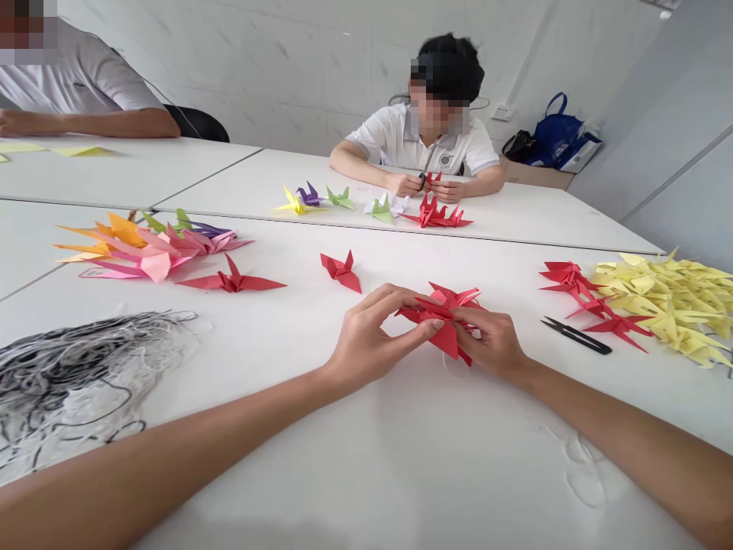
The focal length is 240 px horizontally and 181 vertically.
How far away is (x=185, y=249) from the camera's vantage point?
16.33 inches

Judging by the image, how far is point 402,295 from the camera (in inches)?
8.74

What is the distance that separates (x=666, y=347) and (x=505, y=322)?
1.139 ft

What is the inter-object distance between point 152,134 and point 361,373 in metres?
1.16

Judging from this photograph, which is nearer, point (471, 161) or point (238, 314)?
point (238, 314)

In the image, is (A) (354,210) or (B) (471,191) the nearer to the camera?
(A) (354,210)

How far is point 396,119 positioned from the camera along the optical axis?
0.79m

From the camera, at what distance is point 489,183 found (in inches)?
30.52

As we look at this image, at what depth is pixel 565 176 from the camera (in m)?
1.48

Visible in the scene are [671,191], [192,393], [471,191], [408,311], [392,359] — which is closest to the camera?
[392,359]

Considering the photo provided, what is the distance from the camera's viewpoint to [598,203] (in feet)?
4.16

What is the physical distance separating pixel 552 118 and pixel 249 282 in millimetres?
2047

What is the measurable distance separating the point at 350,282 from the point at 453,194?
493 mm

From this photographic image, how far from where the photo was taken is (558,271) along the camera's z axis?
16.11 inches

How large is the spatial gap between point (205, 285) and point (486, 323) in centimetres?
35.7

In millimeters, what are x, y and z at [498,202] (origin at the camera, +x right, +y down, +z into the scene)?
(447, -329, 750)

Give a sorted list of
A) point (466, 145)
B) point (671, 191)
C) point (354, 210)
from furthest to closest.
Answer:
1. point (671, 191)
2. point (466, 145)
3. point (354, 210)

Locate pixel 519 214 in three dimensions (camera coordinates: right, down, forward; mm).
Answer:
(480, -253, 680)

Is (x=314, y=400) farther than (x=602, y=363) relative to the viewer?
No

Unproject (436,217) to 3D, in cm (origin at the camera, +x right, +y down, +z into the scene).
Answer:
(16.5, -18.0, 54.9)

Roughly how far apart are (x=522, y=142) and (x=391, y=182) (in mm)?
1453

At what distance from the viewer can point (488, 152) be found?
0.77 metres

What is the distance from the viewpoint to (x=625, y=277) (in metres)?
0.37
